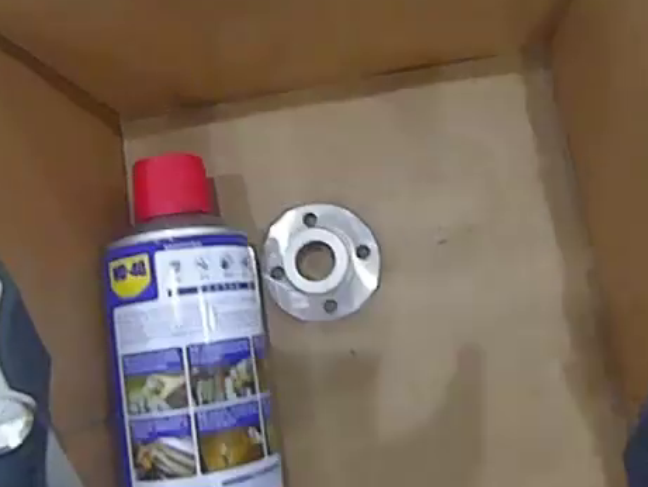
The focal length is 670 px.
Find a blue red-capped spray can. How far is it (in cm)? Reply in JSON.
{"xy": [197, 406], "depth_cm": 25.8}
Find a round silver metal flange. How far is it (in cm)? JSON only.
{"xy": [322, 262], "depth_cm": 32.2}
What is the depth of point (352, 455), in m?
0.311
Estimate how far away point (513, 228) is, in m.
0.314
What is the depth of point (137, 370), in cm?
26.4
